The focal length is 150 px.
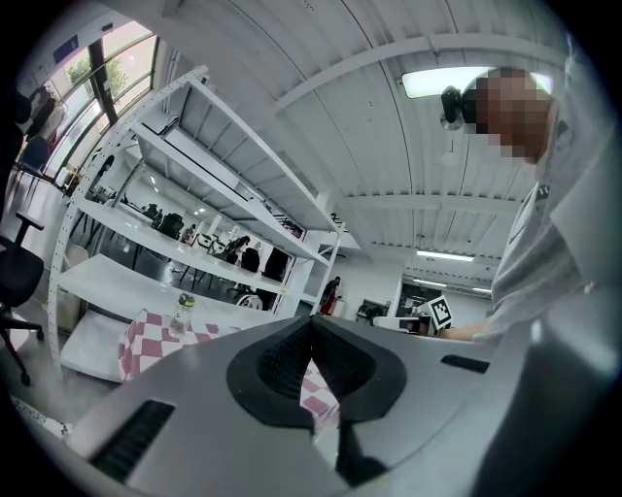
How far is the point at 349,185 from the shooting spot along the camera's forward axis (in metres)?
2.388

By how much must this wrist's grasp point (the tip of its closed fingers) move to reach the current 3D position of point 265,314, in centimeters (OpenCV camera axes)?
(-49.6, 72.6, 144.1)

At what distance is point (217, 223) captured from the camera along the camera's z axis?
17.900ft

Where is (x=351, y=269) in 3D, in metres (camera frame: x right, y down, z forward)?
(1.505, 0.806, 5.059)

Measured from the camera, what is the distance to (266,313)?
5.375ft

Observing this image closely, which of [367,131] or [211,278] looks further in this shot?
[211,278]

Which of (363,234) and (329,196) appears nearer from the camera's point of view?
(329,196)

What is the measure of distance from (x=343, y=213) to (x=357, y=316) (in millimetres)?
3401

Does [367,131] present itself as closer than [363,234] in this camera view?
Yes

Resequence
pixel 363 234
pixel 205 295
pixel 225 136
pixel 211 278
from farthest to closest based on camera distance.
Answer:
pixel 363 234 → pixel 211 278 → pixel 205 295 → pixel 225 136

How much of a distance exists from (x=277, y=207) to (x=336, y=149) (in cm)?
115.0

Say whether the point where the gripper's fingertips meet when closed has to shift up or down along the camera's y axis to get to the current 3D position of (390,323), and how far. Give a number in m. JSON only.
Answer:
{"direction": "down", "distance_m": 0.108}

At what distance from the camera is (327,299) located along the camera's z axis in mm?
4616

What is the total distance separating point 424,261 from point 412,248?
1029 mm

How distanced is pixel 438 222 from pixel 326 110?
8.495 ft

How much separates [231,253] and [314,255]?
2.932 metres

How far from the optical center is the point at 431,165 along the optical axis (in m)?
1.374

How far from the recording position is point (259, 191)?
4.894 ft

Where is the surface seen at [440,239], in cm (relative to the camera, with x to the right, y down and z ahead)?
(285.5, -16.1, 255.9)

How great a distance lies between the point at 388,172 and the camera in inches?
70.70

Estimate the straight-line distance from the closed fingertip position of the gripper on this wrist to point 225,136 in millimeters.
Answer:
1285

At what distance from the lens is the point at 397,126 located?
1167mm

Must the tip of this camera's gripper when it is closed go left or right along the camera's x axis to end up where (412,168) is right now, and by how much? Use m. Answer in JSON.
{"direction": "right", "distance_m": 1.344}

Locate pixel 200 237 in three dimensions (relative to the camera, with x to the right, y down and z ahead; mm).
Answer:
(-4128, -358, 4891)

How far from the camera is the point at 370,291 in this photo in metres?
4.586

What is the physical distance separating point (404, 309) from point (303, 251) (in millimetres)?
5480

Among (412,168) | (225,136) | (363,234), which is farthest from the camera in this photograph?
(363,234)
